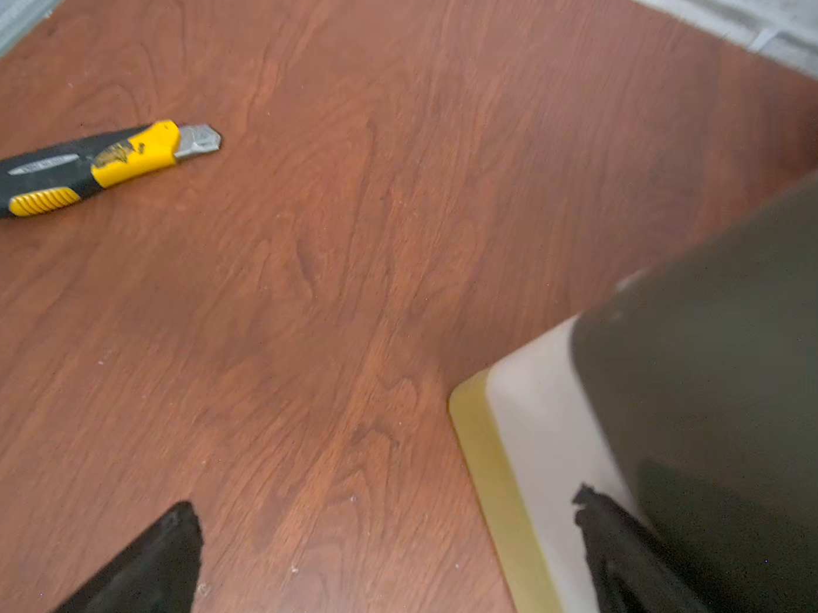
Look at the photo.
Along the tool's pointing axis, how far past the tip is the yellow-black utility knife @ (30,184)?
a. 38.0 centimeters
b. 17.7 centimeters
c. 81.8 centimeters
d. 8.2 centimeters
b
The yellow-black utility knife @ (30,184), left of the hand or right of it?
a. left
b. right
a
